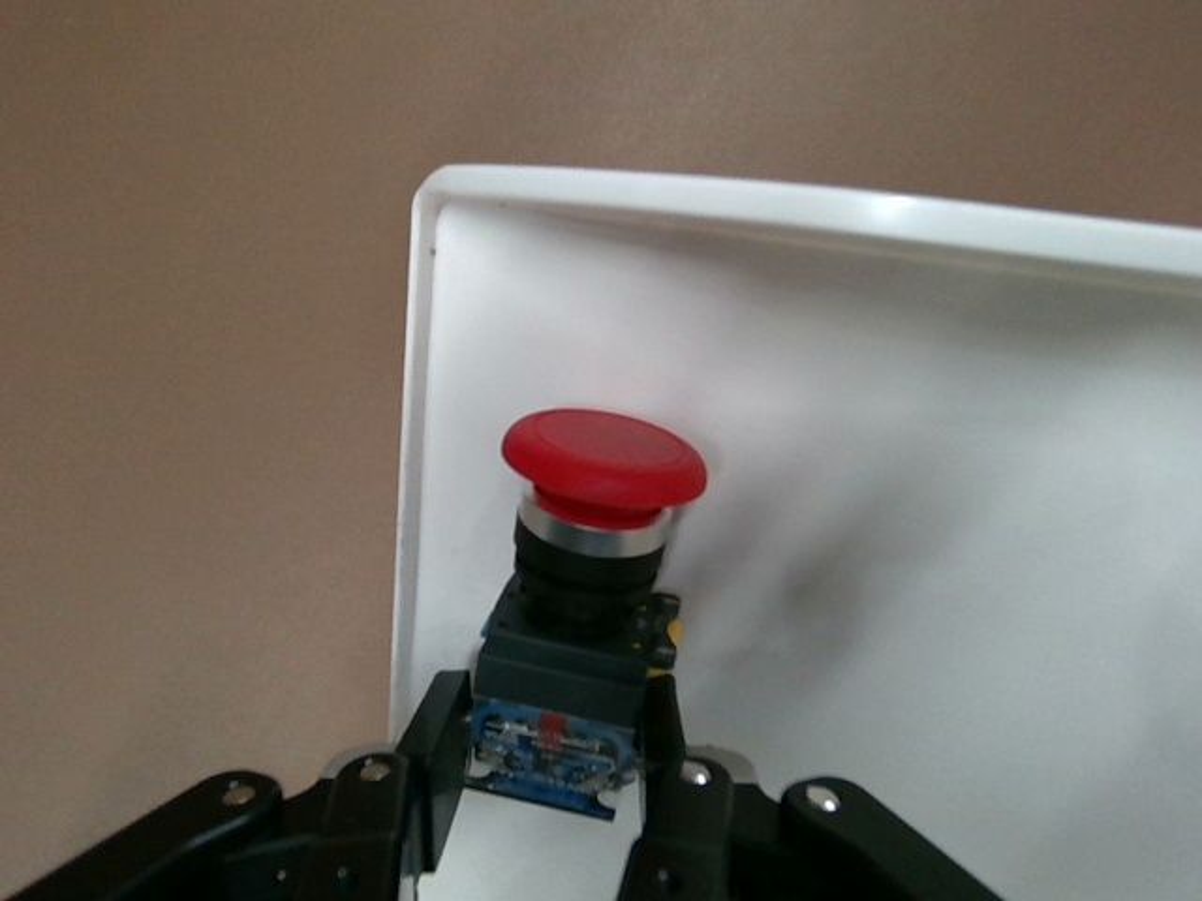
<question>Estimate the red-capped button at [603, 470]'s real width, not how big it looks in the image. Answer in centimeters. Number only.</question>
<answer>3.8</answer>
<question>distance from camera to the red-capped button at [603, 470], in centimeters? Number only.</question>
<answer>13.0</answer>
